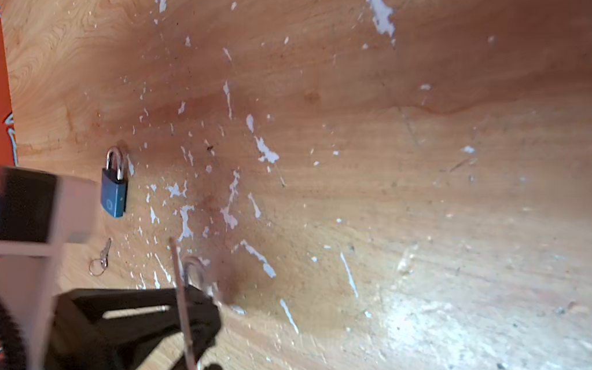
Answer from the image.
Of the point at column 152, row 235 and the point at column 286, row 113, the one nearer the lens is the point at column 286, row 113.
The segment joining the point at column 349, row 102 and the point at column 185, row 0 has a length of 146 mm.
Between the point at column 316, row 207 and the point at column 185, row 0, the one that lies farther from the camera is the point at column 185, row 0.
As far as I can tell, the point at column 349, row 102 is 190 mm from the camera.
Straight-line distance, the point at column 152, row 235 to the point at column 264, row 288: 138 mm.
distance from the point at column 286, row 113 to the point at column 316, row 207 is roughly 49 mm
